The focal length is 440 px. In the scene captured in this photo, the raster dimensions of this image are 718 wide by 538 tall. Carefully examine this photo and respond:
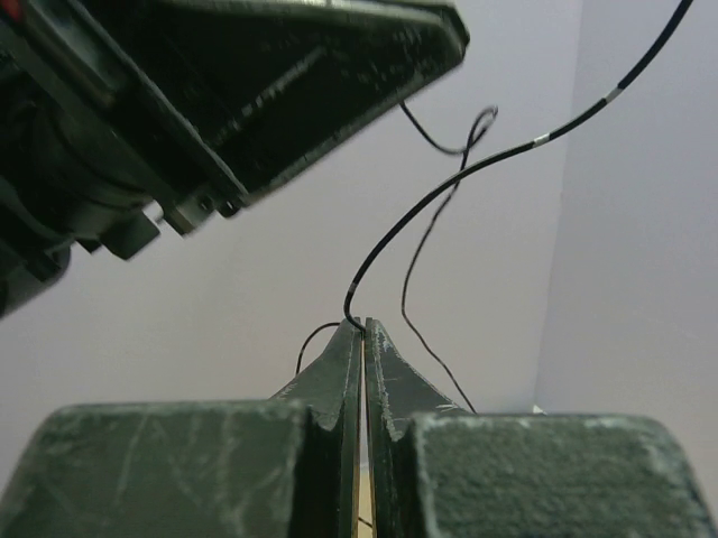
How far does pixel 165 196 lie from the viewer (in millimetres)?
143

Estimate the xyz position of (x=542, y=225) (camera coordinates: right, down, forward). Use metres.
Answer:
(0.287, -0.082, 0.724)

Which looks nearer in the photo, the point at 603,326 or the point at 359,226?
the point at 359,226

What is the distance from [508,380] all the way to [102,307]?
0.65m

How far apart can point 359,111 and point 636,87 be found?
1.989 ft

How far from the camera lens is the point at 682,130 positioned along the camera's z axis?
528mm

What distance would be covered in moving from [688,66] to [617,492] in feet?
2.16

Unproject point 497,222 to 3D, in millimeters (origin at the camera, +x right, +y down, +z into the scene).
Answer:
(203, -84, 691)

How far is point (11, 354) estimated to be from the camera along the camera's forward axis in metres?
0.51

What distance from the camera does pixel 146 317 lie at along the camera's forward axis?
21.57 inches

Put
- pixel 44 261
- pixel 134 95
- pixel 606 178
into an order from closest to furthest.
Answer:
pixel 134 95
pixel 44 261
pixel 606 178

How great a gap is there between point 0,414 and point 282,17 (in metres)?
0.62

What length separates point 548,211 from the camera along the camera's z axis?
0.72 m

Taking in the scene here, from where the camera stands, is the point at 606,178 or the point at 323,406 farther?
the point at 606,178

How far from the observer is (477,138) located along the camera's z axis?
0.64 m

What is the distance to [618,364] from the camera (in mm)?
645

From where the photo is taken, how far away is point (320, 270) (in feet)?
2.00
